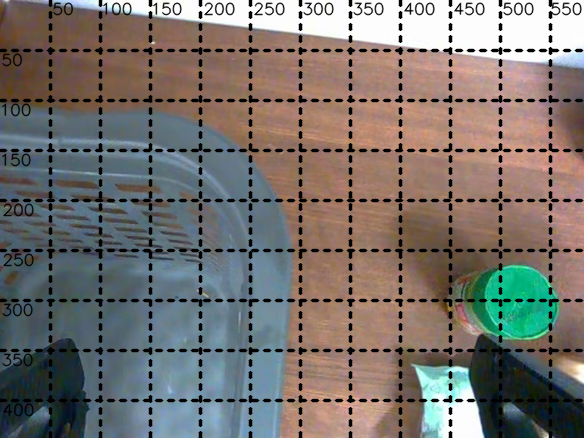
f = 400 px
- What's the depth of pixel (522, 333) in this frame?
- 13.9in
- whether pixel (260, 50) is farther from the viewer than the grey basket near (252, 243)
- yes
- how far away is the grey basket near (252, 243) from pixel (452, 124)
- 16.4in
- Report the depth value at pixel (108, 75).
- 19.6in
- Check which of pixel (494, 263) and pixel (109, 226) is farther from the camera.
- pixel (494, 263)
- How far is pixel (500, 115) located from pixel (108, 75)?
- 19.7in
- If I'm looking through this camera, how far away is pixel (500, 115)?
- 19.8in
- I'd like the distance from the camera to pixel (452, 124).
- 19.6in
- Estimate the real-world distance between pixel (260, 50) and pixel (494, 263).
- 15.3in
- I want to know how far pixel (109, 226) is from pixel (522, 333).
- 14.2in
